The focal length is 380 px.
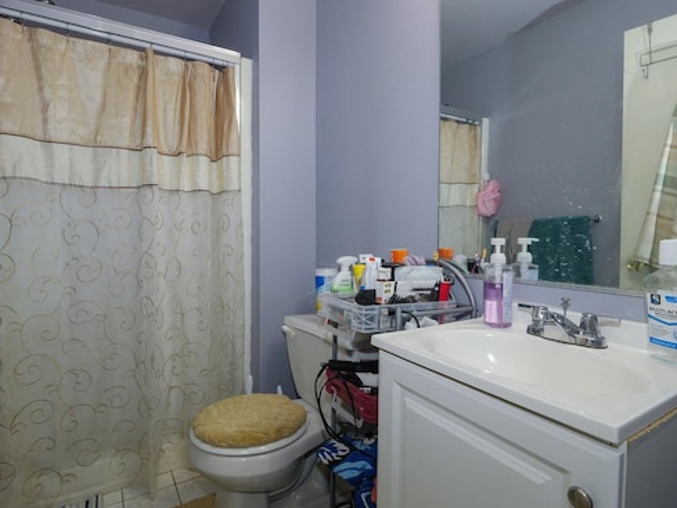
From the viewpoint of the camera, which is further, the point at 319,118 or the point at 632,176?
the point at 319,118

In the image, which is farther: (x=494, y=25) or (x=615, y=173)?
(x=494, y=25)

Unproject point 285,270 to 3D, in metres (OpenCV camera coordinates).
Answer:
(-0.26, 0.08, 1.79)

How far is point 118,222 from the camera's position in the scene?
149 centimetres

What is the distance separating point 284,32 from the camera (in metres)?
1.75

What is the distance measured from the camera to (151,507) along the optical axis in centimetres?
148

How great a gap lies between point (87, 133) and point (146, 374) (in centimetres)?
100

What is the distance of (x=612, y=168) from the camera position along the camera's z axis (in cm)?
91

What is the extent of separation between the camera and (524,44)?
1.07m

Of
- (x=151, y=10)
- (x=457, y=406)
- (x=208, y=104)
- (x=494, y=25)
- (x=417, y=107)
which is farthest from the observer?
(x=151, y=10)

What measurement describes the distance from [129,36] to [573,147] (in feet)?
5.38

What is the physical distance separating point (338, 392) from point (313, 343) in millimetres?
302

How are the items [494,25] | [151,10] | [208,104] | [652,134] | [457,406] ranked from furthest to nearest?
1. [151,10]
2. [208,104]
3. [494,25]
4. [652,134]
5. [457,406]

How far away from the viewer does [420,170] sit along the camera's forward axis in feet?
4.39

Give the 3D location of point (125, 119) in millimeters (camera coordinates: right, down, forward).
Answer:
(-872, -548, 1463)

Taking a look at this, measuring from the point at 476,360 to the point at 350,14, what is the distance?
1.49 metres

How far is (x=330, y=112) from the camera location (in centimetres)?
175

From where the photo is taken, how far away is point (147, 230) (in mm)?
1481

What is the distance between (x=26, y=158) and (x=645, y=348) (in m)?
1.91

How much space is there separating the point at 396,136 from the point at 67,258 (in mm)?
1359

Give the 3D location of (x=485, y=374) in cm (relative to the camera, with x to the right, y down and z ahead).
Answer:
(24, 20, 64)

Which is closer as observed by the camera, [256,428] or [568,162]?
[568,162]

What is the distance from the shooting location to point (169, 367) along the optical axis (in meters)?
1.58
